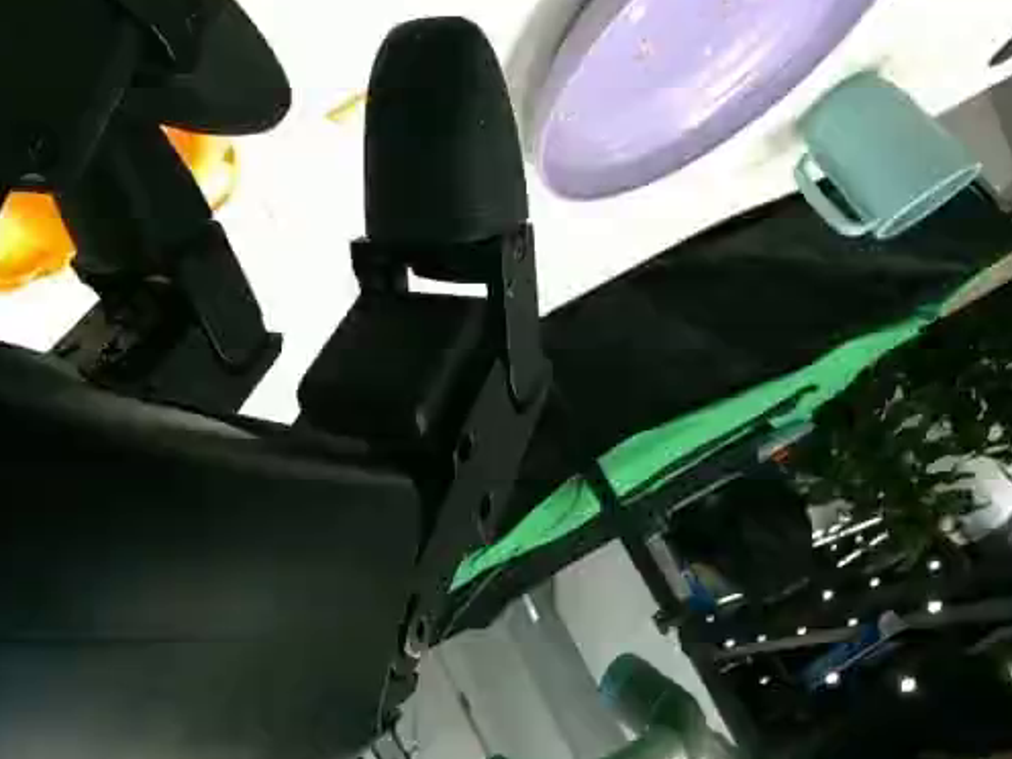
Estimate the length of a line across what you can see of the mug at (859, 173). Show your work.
Physical size: about 9.1 cm
Edge pixels: (818, 211), (925, 114)
Size in pixels = sqrt((925 - 818)^2 + (211 - 114)^2) = 144 px
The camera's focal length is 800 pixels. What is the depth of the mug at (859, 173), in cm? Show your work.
Distance from the camera = focal length * physical size / size in pixels = 800 * 9.1 / 144 = 50.6 cm
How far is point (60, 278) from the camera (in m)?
0.296
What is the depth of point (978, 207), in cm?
110.3
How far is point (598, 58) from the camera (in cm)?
34.3
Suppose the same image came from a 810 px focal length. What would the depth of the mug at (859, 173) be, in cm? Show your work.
Distance from the camera = focal length * physical size / size in pixels = 810 * 9.1 / 144 = 51.2 cm
